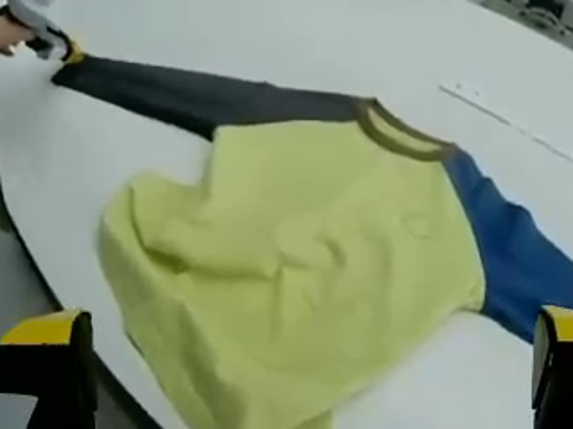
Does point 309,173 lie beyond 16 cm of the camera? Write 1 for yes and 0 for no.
1
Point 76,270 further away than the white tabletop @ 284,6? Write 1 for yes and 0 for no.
0
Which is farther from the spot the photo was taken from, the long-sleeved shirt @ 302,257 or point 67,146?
I think point 67,146.
